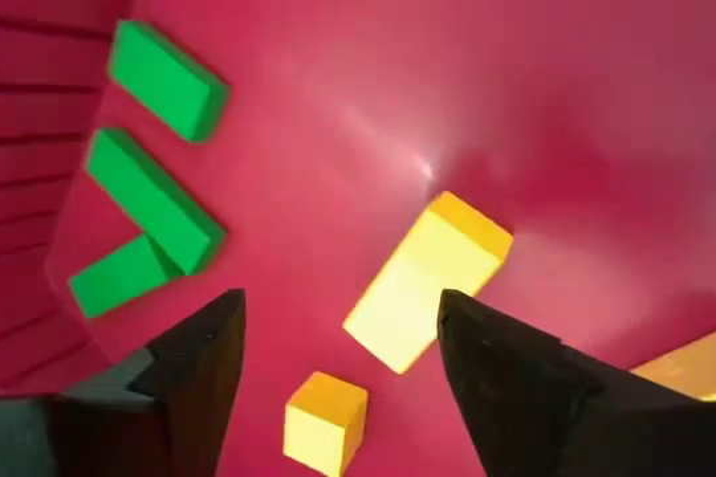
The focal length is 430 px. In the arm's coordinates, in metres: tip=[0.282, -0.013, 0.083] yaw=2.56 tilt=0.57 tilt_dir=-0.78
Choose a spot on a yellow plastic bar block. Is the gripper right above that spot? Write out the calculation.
Yellow plastic bar block: at (450, 253)
Where the gripper would land: (417, 257)
Gap right in the image ≈ 0.011 m
Gap up in the image ≈ 0.004 m
Image right, in the arm's axes = (cos(yaw), sin(yaw)) = (cos(2.56), sin(2.56)) = (-0.836, 0.549)
Image up, in the arm's axes = (-sin(yaw), cos(yaw)) = (-0.549, -0.836)
Move = gap right * image right + gap up * image up = 0.011 * (-0.836, 0.549) + 0.004 * (-0.549, -0.836) = (-0.011, 0.003) m
New position = tip + move = (0.282, -0.013) + (-0.011, 0.003) = (0.271, -0.010) m
Distance to move = sqrt((-0.011)^2 + 0.003^2) = 0.011 m
Lined up (within 0.02 m)? 0.011 < 0.02, so yes
